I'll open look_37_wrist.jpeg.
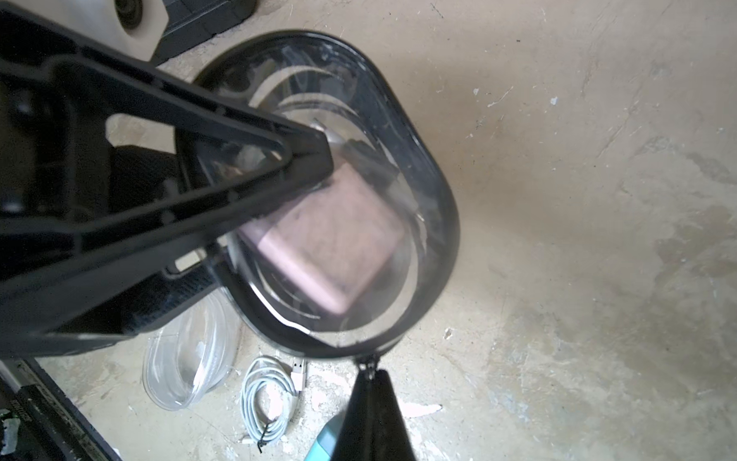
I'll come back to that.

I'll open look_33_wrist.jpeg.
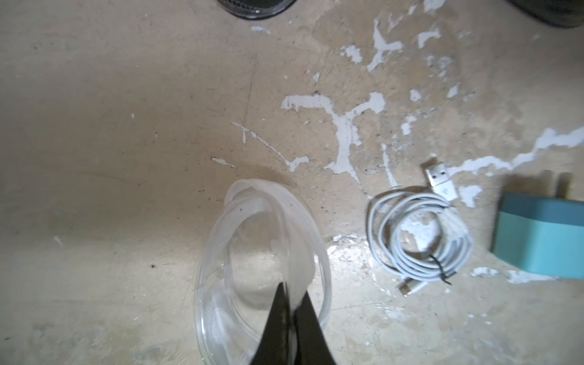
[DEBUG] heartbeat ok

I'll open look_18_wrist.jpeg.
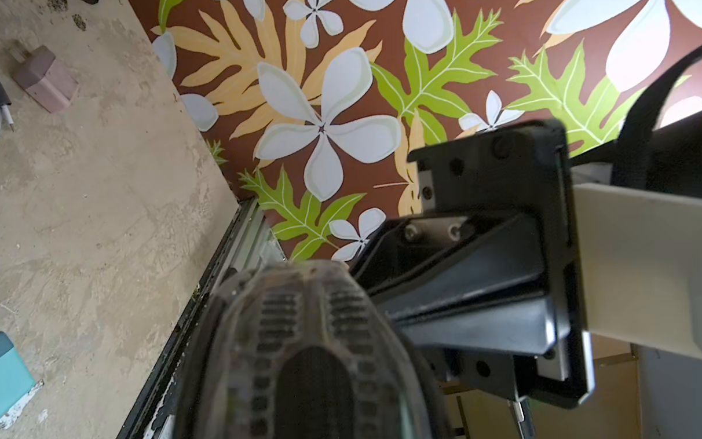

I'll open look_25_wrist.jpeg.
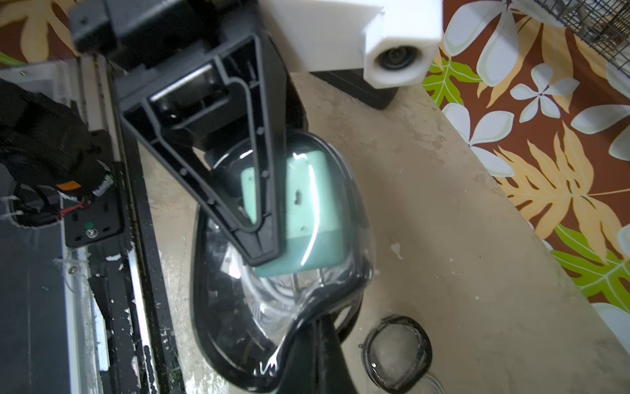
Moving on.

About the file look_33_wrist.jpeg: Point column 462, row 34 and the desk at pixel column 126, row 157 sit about 9.8 in from each other.
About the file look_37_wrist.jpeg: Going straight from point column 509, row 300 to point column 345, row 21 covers 14.5 in.
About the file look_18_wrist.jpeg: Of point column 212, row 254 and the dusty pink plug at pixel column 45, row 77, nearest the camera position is the dusty pink plug at pixel column 45, row 77.
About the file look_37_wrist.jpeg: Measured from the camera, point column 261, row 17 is 16.3 in away.
